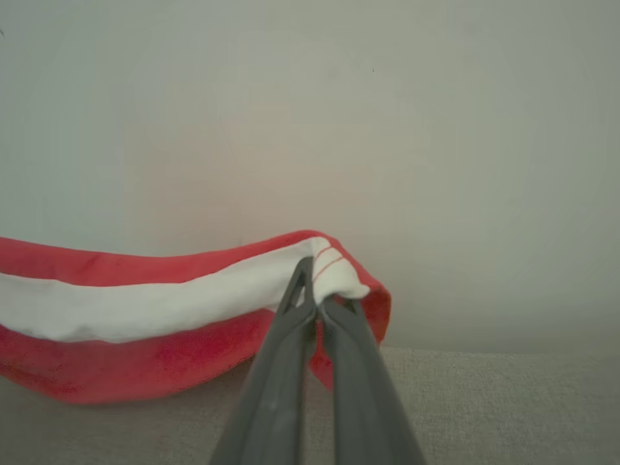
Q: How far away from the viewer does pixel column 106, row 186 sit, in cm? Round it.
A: About 38 cm from the camera.
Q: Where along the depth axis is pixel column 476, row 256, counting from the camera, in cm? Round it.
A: It's roughly 32 cm from the lens.
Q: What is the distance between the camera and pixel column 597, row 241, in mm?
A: Roughly 280 mm.
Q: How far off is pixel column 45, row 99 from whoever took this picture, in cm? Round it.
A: 35 cm from the camera.
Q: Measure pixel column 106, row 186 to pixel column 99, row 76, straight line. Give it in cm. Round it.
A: Estimated: 12 cm.
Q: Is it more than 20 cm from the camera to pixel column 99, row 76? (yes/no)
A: Yes
